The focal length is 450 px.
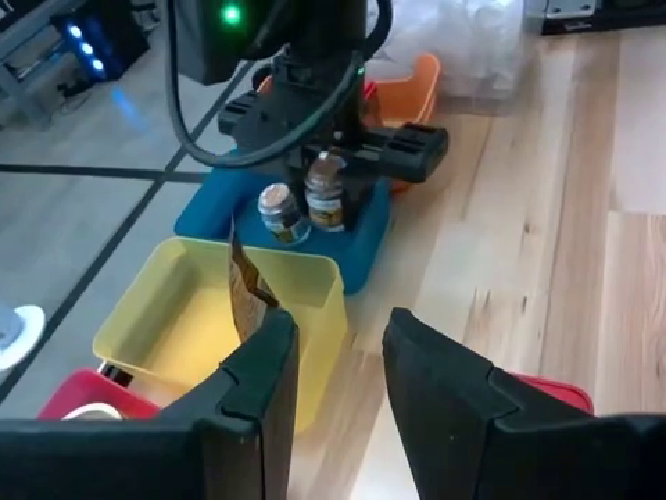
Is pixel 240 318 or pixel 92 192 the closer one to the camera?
pixel 240 318

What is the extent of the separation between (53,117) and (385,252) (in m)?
3.913

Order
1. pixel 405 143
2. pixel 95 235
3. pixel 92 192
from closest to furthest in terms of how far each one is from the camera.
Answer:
pixel 405 143 < pixel 95 235 < pixel 92 192

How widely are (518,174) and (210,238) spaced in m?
0.327

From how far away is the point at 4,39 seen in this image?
3.100m

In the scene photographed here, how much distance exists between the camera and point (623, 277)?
1.206 feet

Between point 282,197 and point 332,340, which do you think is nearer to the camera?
point 332,340

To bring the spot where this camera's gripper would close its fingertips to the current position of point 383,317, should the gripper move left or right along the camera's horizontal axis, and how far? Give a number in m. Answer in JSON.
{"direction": "right", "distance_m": 0.042}

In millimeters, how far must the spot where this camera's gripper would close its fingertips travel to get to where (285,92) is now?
249

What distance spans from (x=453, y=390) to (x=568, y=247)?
37.6 cm

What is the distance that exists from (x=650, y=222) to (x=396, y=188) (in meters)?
0.221

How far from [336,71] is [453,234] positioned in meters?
0.204

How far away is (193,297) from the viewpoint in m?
0.463

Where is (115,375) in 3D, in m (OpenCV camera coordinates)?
(-0.191, 0.110, 0.378)

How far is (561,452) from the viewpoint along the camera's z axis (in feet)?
0.151

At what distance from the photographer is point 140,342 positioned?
0.409 metres

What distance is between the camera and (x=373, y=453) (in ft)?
1.065

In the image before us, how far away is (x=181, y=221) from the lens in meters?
0.452

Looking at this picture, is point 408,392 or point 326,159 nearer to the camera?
point 408,392

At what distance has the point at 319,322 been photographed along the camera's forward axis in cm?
33.7

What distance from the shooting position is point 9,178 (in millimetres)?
2937

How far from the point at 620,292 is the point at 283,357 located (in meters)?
0.363

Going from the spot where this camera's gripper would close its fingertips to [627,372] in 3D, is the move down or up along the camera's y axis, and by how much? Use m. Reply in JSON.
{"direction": "down", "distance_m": 0.064}

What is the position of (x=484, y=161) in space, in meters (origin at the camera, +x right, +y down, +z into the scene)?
(0.160, -0.094, 0.492)

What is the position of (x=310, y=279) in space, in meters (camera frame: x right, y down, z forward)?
(-0.021, 0.026, 0.389)

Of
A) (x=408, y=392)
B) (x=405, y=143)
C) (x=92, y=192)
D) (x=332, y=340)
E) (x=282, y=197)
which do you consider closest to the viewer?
(x=408, y=392)

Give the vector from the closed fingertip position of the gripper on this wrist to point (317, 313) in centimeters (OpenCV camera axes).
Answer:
(-1.6, 3.8, 30.2)
